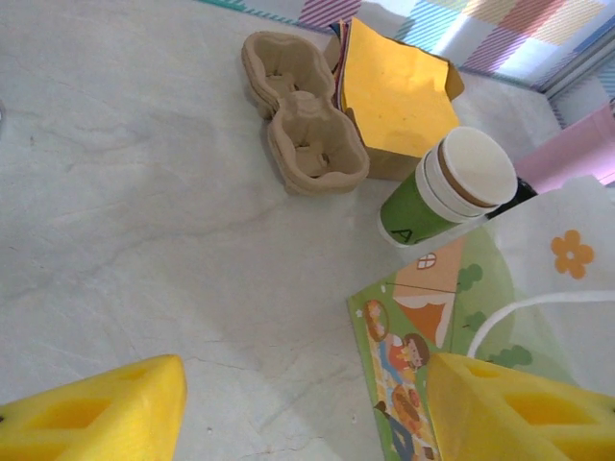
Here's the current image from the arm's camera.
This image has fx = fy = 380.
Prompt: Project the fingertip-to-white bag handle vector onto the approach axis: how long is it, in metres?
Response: 0.079

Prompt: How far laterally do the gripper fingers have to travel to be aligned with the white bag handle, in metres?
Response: right 0.129

